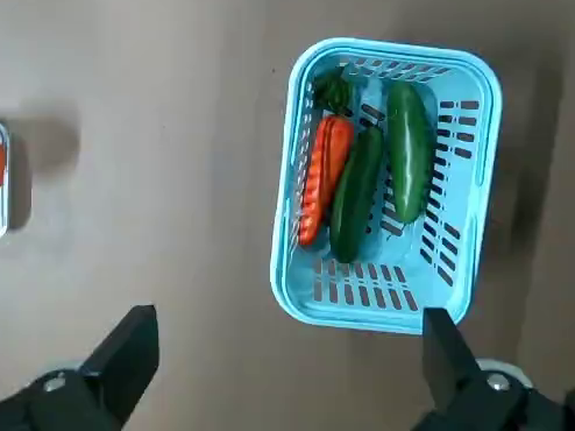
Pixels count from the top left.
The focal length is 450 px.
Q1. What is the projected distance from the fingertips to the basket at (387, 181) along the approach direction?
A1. Around 422 mm to go.

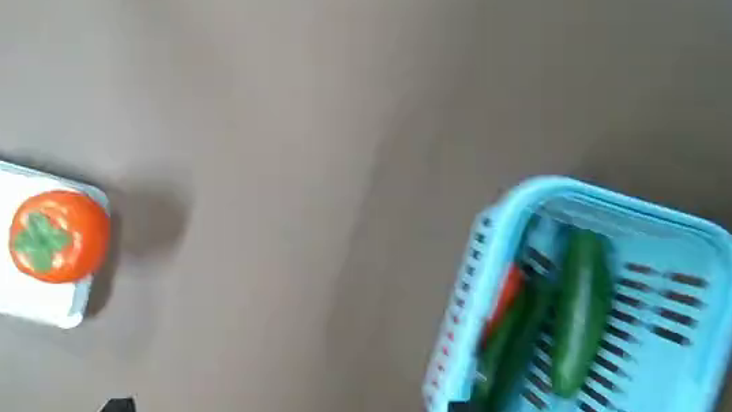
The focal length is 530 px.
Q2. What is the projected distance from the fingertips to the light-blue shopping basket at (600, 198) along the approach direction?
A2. Around 256 mm to go.

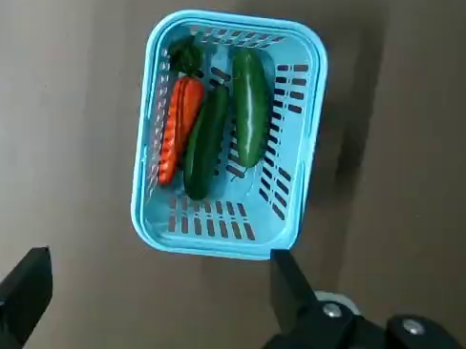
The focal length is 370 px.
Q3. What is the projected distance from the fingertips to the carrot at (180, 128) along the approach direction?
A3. Around 375 mm to go.

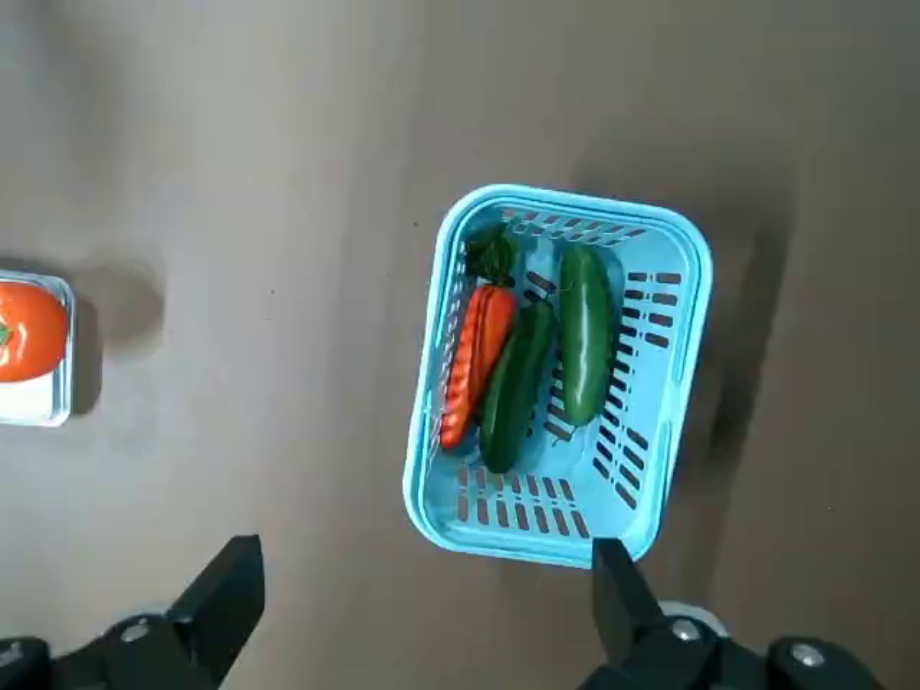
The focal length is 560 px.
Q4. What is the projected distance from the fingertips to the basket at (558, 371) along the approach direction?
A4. Around 404 mm to go.

